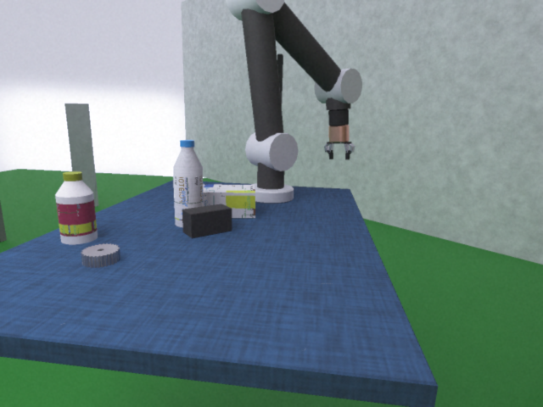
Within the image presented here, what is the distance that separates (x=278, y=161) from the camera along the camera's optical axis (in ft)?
3.072

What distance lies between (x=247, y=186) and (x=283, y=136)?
0.588ft

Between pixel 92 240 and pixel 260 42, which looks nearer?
pixel 92 240

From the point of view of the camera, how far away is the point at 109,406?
3.654ft

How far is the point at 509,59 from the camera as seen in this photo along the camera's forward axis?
231.1 centimetres

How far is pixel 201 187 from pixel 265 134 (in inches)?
11.05

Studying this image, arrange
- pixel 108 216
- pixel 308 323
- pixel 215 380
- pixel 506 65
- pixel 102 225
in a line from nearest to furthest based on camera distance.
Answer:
1. pixel 215 380
2. pixel 308 323
3. pixel 102 225
4. pixel 108 216
5. pixel 506 65

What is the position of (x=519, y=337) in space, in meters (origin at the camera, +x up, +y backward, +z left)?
(-0.592, -1.530, -1.093)

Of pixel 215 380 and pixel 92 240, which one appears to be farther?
pixel 92 240

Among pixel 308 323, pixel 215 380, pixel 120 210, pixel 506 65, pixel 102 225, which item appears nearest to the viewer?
pixel 215 380

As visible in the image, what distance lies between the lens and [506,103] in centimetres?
236.0

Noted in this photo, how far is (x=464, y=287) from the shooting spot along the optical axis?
199.0 cm

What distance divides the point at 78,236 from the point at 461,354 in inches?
58.12

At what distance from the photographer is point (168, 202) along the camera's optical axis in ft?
3.094

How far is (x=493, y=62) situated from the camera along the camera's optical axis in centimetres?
237.9

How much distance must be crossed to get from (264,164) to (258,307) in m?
0.574

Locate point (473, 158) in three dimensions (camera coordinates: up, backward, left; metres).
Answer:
(0.333, -2.553, -1.486)

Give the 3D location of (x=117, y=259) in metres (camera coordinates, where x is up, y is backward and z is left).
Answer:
(-0.089, -0.556, 0.246)

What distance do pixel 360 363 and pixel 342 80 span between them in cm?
88.4

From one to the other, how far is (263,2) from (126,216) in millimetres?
589

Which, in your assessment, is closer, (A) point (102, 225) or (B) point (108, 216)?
(A) point (102, 225)

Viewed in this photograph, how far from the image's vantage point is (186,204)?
2.368 ft

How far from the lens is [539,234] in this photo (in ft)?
7.650
